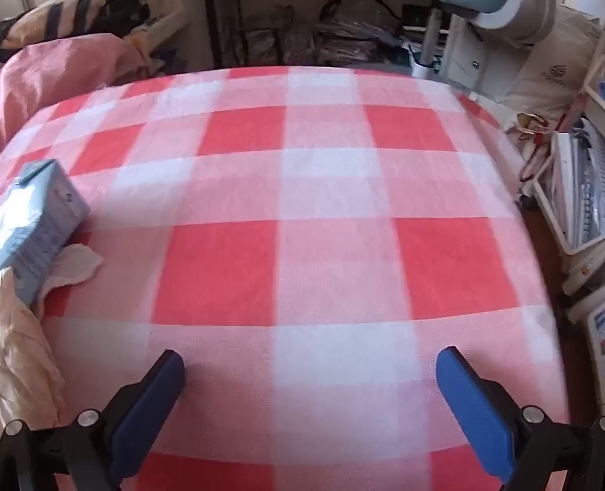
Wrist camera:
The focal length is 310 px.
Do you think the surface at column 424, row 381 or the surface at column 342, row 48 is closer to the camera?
the surface at column 424, row 381
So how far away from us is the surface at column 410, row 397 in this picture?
9.9 cm
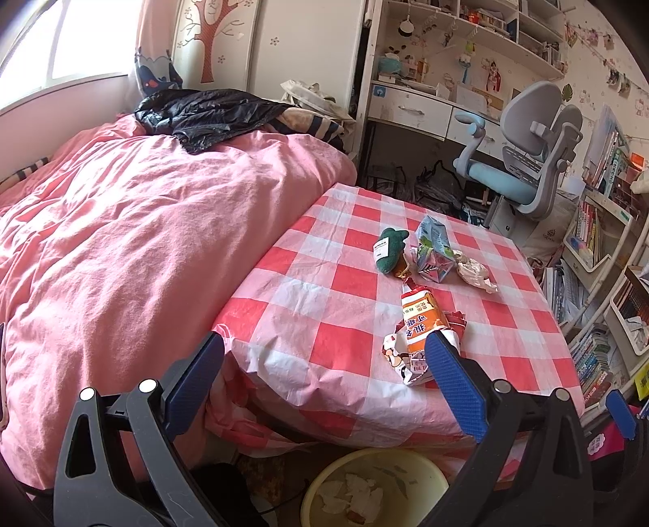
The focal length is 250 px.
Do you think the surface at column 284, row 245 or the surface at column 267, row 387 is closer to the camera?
the surface at column 267, row 387
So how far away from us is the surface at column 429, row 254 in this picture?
32.6 cm
